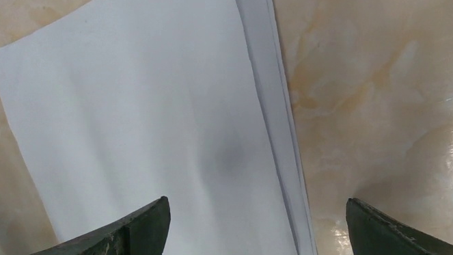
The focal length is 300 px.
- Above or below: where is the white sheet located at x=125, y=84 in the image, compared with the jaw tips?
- Above
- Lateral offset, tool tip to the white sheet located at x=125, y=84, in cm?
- Left: 8.4 cm
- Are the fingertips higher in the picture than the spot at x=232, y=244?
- Yes
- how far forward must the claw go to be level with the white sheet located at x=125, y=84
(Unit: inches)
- 3.0 in
